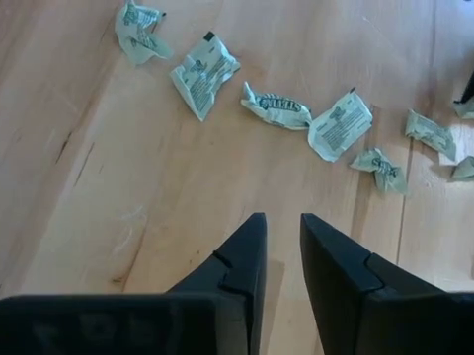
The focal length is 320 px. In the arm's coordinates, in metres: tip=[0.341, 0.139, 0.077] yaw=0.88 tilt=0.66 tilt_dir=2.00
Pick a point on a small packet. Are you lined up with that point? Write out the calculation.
Small packet: at (282, 112)
Spot straight below the gripper: (229, 238)
Error right in the image ≈ 0.031 m
Error up in the image ≈ 0.082 m
Image right, in the arm's axes = (cos(yaw), sin(yaw)) = (cos(0.88), sin(0.88)) = (0.637, 0.771)
Image up, in the arm's axes = (-sin(yaw), cos(yaw)) = (-0.771, 0.637)
Move = error right × image right + error up × image up = 0.031 × (0.637, 0.771) + 0.082 × (-0.771, 0.637) = (-0.043, 0.076) m
New position = tip + move = (0.341, 0.139) + (-0.043, 0.076) = (0.298, 0.215) m
Length of the move = √((-0.043)² + 0.076²) = 0.087 m
Lined up (within 0.02 m)? 0.087 ≥ 0.02, so no
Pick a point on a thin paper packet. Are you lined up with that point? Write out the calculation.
Thin paper packet: at (209, 65)
Spot straight below the gripper: (229, 238)
Error right in the image ≈ -0.018 m
Error up in the image ≈ 0.107 m
Image right, in the arm's axes = (cos(yaw), sin(yaw)) = (cos(0.88), sin(0.88)) = (0.637, 0.771)
Image up, in the arm's axes = (-sin(yaw), cos(yaw)) = (-0.771, 0.637)
Move = error right × image right + error up × image up = -0.018 × (0.637, 0.771) + 0.107 × (-0.771, 0.637) = (-0.094, 0.054) m
New position = tip + move = (0.341, 0.139) + (-0.094, 0.054) = (0.247, 0.193) m
Length of the move = √((-0.094)² + 0.054²) = 0.108 m
Lined up (within 0.02 m)? 0.108 ≥ 0.02, so no
